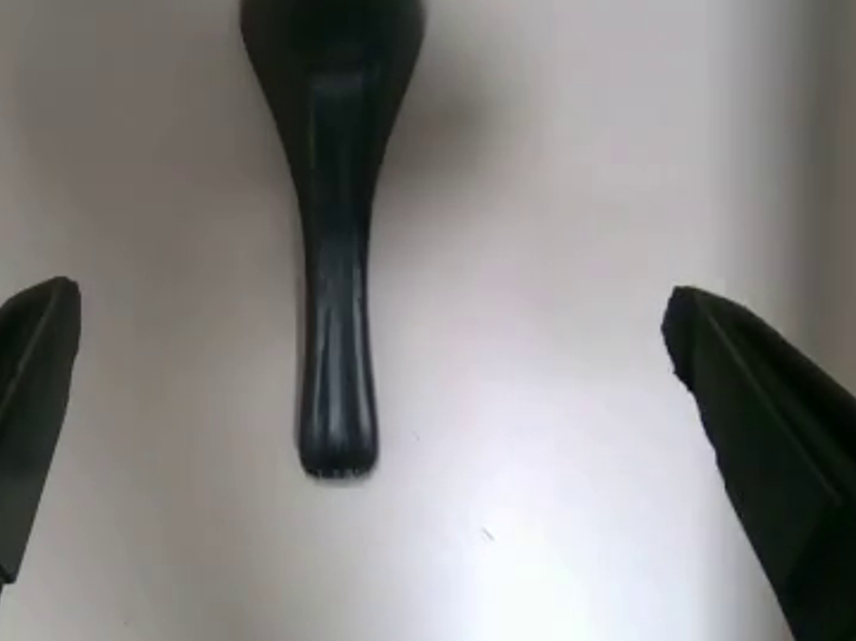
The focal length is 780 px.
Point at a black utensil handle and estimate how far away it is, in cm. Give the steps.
Location: (337, 406)
Endpoints: (337, 75), (337, 475)
Size in pixels = 475 - 75 = 400 px
Physical size ≈ 10.1 cm
Distance from the camera = focal length · physical size / size in pixels = 780 · 10.1 / 400 = 19.7 cm
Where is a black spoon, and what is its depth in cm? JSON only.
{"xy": [332, 13], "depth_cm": 18.0}
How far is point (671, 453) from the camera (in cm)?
21.9
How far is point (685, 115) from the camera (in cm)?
20.2
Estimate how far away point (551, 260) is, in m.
0.21
